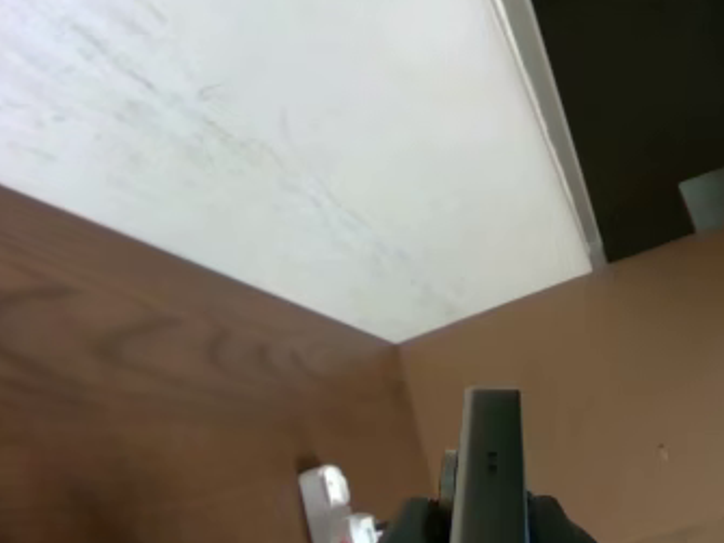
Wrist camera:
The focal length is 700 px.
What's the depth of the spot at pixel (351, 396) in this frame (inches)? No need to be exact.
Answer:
about 38 inches
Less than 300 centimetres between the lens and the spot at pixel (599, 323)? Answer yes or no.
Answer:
yes
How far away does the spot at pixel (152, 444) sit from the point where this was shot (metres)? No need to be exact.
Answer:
about 0.57 metres
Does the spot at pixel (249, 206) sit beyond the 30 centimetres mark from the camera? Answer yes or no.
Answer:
yes
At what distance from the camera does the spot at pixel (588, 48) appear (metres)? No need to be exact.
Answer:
about 0.62 metres
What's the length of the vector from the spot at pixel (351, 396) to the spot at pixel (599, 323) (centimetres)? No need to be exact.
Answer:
about 41 centimetres
